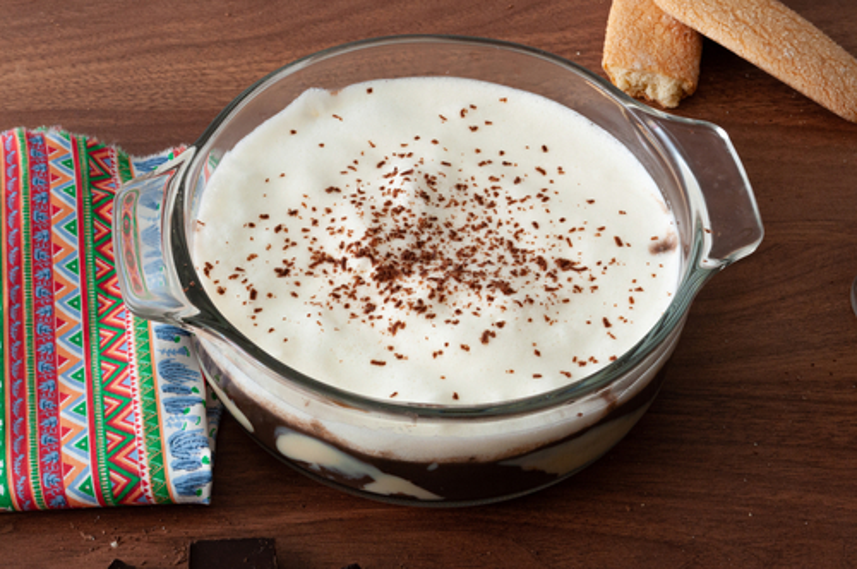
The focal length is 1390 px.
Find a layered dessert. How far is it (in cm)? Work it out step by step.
Pixel: (436, 280)
Edges: (196, 256), (669, 300)
Span in pixels = √((669 − 196)² + (300 − 256)²) = 475 px
Real span ≈ 18.4 cm
Distance from the camera = focal length × real span / span in pixels = 1390 × 18.4 / 475 = 53.8 cm
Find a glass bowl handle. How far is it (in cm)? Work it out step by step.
Pixel: (149, 244)
Edges: (149, 173), (149, 319)
Span in pixels = 319 − 173 = 146 px
Real span ≈ 5.4 cm
Distance from the camera = focal length × real span / span in pixels = 1390 × 5.4 / 146 = 51.4 cm
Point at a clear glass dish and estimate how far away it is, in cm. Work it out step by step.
Pixel: (401, 427)
Edges: (139, 314), (761, 237)
Span in pixels = √((761 − 139)² + (314 − 237)²) = 627 px
Real span ≈ 22.7 cm
Distance from the camera = focal length × real span / span in pixels = 1390 × 22.7 / 627 = 50.3 cm
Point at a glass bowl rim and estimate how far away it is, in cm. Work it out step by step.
Pixel: (432, 410)
Edges: (165, 220), (689, 297)
Span in pixels = √((689 − 165)² + (297 − 220)²) = 530 px
Real span ≈ 17.9 cm
Distance from the camera = focal length × real span / span in pixels = 1390 × 17.9 / 530 = 46.9 cm
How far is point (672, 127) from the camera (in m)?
0.558
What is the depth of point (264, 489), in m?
0.525
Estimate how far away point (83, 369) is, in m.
0.539
